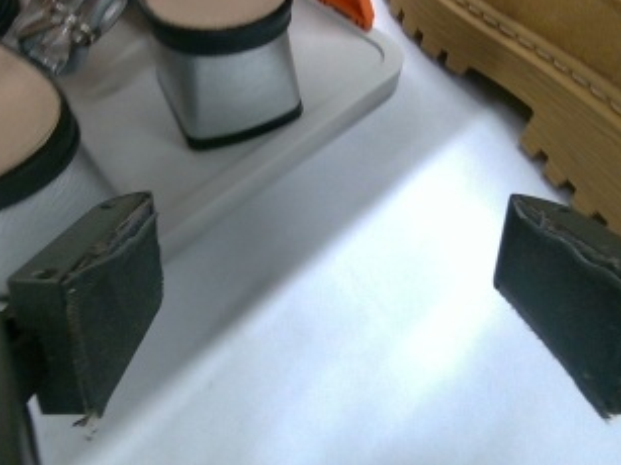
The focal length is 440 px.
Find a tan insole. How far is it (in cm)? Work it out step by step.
Location: (207, 7)
Endpoints: (148, 6), (278, 6)
Span in the image = 278 − 148 = 130 px
True span ≈ 4.2 cm
Depth = focal length × true span / span in the image = 440 × 4.2 / 130 = 14.2 cm
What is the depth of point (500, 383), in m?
0.147
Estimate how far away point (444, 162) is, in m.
0.194
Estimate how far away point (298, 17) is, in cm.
22.5
